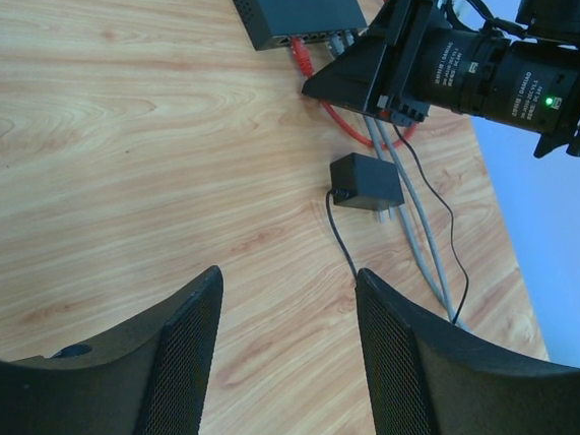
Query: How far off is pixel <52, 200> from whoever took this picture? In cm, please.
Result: About 22.3 centimeters.
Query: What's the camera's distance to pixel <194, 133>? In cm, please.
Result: About 29.5 centimeters.
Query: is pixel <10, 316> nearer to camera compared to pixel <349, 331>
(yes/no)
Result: Yes.
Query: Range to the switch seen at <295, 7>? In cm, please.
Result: About 36.6 centimeters.
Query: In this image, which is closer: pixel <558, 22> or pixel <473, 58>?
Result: Pixel <558, 22>.
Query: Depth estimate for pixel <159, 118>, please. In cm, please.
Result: About 27.9 centimeters.
